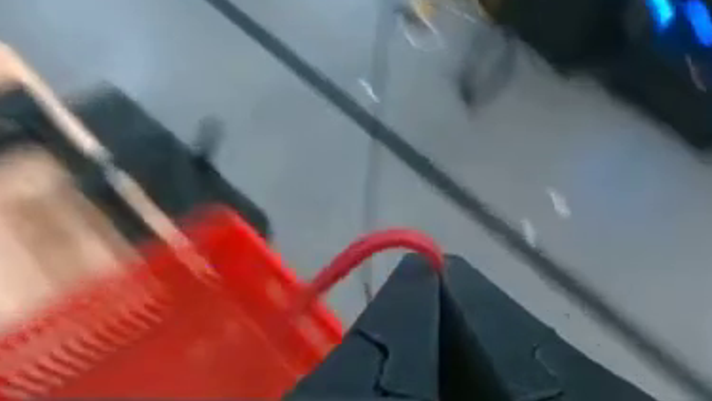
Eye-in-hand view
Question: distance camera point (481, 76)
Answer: The camera is 221 cm from point (481, 76).

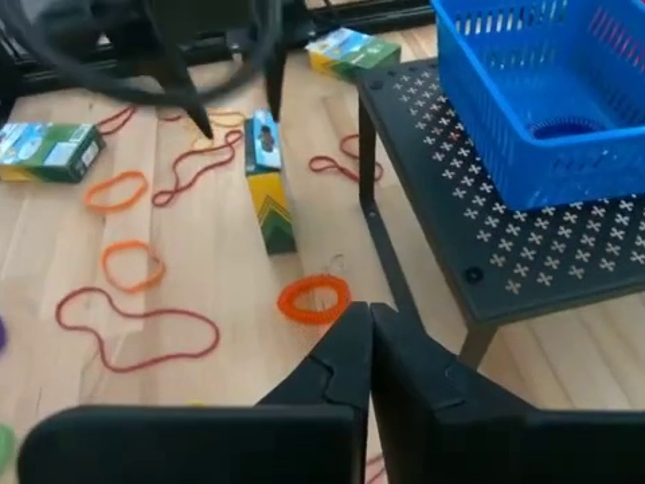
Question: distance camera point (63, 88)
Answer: The camera is 60 cm from point (63, 88).

